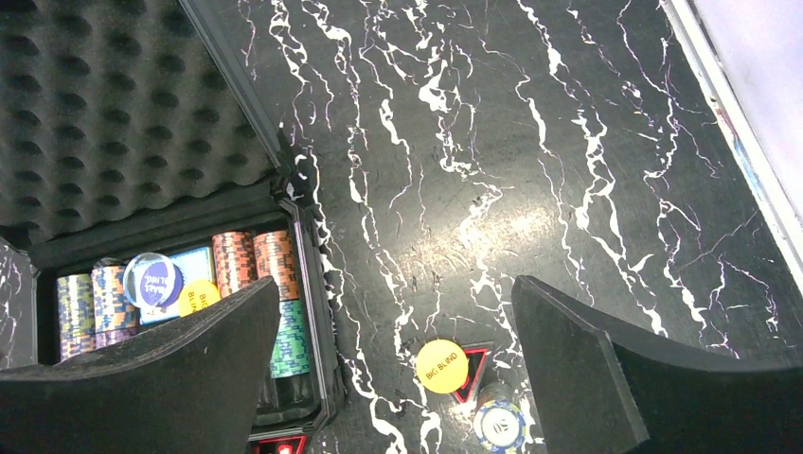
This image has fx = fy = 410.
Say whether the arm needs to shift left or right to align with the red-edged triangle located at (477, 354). right
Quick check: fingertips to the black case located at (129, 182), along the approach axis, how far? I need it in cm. ~21.7 cm
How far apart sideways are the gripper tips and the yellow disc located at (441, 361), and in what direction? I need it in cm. 4.5 cm to the right
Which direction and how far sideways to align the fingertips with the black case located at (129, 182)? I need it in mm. 259 mm to the left
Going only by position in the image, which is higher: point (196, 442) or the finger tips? the finger tips
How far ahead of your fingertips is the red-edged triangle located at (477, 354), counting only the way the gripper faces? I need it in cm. ~7.4 cm
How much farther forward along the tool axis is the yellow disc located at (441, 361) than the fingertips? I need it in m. ~0.067 m
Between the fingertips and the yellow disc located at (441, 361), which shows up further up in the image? the fingertips
